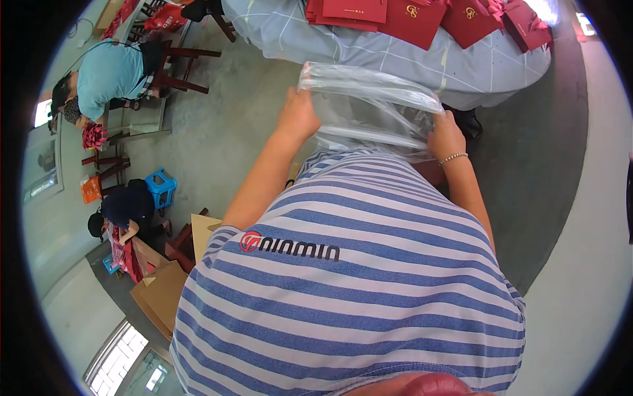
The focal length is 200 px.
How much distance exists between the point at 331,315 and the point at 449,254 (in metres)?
0.117

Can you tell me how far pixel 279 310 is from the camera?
0.112 m

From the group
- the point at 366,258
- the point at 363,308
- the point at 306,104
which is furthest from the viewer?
the point at 306,104

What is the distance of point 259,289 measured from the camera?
11.9 cm

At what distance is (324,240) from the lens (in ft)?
0.493

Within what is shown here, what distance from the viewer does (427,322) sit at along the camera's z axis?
0.349ft

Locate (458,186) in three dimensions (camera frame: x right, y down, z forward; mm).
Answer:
(220, -21, 309)

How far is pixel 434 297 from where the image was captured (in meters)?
0.123

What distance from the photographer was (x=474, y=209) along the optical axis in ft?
0.987

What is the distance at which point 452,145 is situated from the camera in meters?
0.318

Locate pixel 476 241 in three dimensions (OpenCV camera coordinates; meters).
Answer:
(0.147, 0.045, 0.168)

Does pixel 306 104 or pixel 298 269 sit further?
pixel 306 104

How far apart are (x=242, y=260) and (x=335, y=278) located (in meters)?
0.070

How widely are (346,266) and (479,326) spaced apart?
12.7 centimetres

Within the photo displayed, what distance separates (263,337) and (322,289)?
53mm

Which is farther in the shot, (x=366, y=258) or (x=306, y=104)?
(x=306, y=104)

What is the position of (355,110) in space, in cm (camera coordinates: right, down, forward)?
(4.7, -19.6, 42.3)

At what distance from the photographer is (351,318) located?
0.115m

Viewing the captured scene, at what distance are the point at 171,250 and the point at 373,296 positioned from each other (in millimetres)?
1495

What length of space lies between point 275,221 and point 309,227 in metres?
0.028

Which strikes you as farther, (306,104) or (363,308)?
(306,104)

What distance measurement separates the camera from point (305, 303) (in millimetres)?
118

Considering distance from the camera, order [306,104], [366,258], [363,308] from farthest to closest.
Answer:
[306,104] → [366,258] → [363,308]
